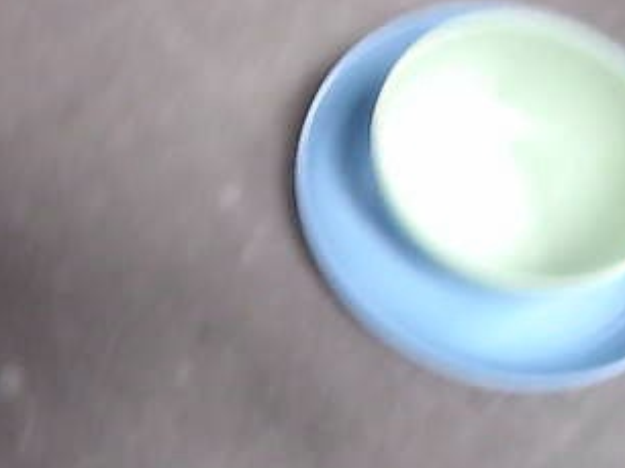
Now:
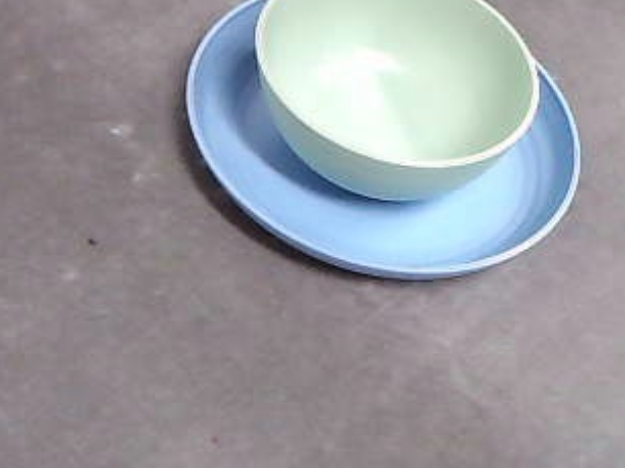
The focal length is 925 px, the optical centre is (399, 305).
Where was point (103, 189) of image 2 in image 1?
[213, 269]
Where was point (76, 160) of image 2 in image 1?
[186, 235]
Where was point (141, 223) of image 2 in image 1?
[253, 310]
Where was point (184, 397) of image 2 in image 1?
out of view
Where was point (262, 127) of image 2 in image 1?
[374, 187]
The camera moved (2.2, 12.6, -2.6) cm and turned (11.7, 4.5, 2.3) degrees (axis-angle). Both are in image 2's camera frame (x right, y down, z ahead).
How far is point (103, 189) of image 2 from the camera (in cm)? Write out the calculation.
Match in image 1: (213, 269)
Lens distortion: small
With the camera's turn undone = (213, 269) rotated by (-11.7, -4.5, -2.3) degrees = (135, 470)
Shift in y = 470 - 189 = 281 px
Pixels from centre = 470 - 305 = 165 px
Depth = (focal length * move down - pixels from centre * move ahead) / shift = (925 * 12.6 - 165 * (-2.6)) / 281 = (11655 - (-429)) / 281 = 12084 / 281 = 43.0 cm
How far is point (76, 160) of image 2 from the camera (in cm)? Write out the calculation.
Match in image 1: (186, 235)
Lens distortion: small
With the camera's turn undone = (186, 235) rotated by (-11.7, -4.5, -2.3) degrees = (107, 436)
Shift in y = 436 - 160 = 276 px
Pixels from centre = 436 - 305 = 131 px
Depth = (focal length * move down - pixels from centre * move ahead) / shift = (925 * 12.6 - 131 * (-2.6)) / 276 = (11655 - (-340.6)) / 276 = 11995.6 / 276 = 43.5 cm
